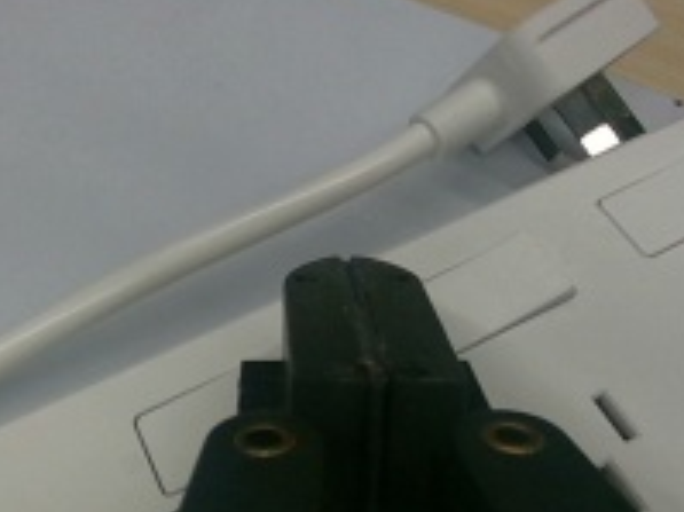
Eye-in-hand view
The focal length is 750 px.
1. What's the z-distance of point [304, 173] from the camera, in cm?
17.1 centimeters.
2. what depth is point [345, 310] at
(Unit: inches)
3.4 inches.
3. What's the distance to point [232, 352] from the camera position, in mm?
117 millimeters.
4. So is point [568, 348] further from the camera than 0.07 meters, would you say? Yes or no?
Yes.
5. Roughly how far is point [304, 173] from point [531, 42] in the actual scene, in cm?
5.5 centimeters.
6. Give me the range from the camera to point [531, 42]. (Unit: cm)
14.5 centimeters.
